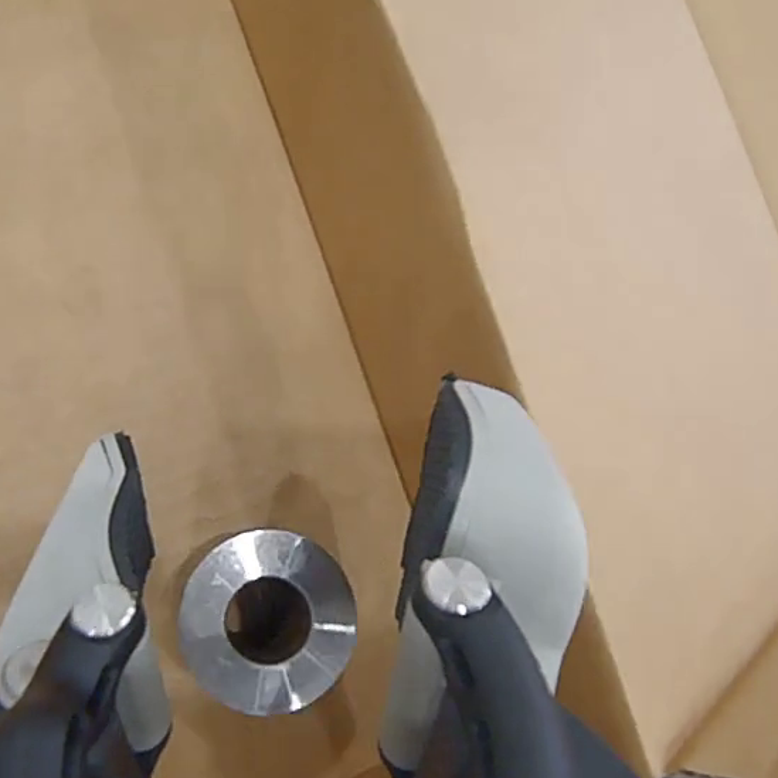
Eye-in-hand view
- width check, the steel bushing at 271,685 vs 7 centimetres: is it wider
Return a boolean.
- False
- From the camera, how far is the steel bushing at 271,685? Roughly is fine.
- Approx. 14 centimetres
